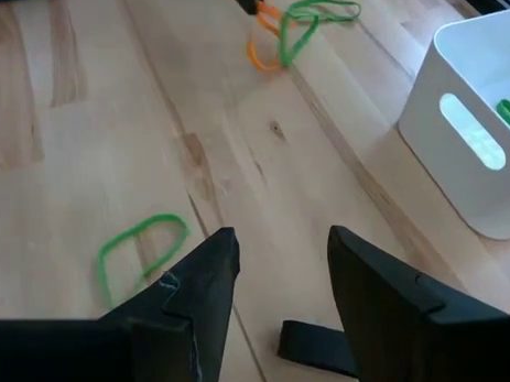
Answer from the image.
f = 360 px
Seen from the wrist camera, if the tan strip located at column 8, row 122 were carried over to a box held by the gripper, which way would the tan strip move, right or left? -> right
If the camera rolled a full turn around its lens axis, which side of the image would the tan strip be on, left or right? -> left
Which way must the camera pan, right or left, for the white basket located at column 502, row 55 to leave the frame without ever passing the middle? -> left
